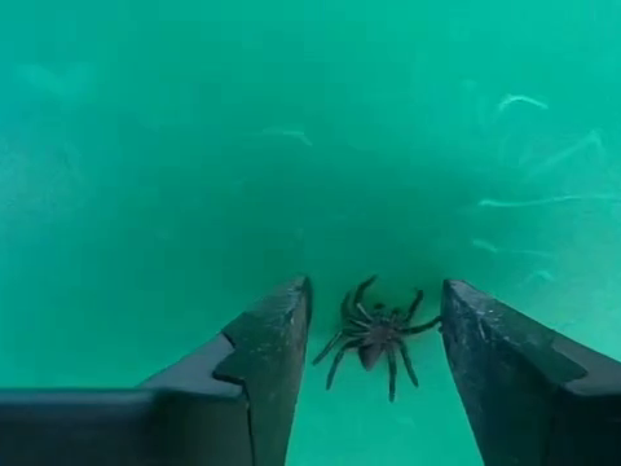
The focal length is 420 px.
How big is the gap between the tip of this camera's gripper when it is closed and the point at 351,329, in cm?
1.1

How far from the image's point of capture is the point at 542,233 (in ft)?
0.346

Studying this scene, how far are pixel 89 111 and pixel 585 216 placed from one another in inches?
4.81

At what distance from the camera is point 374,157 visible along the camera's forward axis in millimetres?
100

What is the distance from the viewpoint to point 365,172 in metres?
0.101

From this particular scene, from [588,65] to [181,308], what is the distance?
0.377 ft

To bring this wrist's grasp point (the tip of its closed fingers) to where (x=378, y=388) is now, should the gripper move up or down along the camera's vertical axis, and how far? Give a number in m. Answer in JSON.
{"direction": "down", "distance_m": 0.025}

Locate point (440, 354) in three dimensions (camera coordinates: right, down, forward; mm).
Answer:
(36, 33, 113)

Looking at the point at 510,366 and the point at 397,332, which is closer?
the point at 510,366

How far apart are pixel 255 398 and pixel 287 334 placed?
2.0cm

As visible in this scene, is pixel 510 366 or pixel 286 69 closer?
pixel 510 366

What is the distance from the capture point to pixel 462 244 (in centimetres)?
10.6

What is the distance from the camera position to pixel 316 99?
0.096m

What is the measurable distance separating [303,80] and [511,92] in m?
0.049

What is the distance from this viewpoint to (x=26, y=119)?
0.096 metres

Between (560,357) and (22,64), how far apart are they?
0.118 meters

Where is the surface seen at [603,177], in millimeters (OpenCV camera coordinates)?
(75, -14, 102)

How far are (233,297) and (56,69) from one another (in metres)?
0.063

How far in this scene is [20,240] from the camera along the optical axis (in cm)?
10.3

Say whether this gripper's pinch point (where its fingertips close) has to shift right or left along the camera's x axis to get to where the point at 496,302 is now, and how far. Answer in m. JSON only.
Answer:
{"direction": "right", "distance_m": 0.020}

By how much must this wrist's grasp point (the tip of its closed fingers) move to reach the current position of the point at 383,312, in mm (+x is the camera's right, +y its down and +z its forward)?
(0, 3, 2)

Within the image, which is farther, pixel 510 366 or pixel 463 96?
pixel 463 96

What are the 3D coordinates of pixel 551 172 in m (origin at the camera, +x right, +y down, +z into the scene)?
(0.061, -0.015, 0.101)

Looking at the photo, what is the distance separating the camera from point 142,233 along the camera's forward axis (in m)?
0.103

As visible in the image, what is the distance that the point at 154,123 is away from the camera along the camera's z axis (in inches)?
3.82
